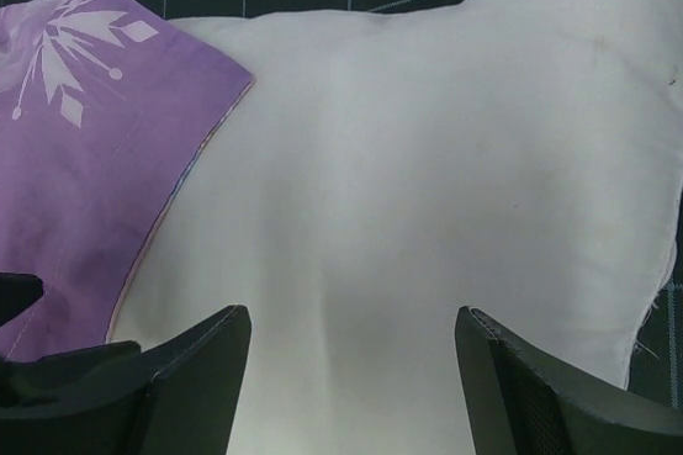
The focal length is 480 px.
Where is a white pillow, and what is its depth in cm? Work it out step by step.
Location: (485, 153)
Edges: (144, 258), (672, 258)
Size in pixels = 672 - 144 = 528 px
Real size ≈ 22.6 cm
Depth = focal length × real size / size in pixels = 480 × 22.6 / 528 = 20.5 cm
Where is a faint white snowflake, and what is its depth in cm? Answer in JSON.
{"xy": [63, 33], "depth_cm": 25.9}
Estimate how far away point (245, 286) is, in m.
0.209
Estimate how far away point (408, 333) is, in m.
0.187
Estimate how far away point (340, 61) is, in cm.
21.8
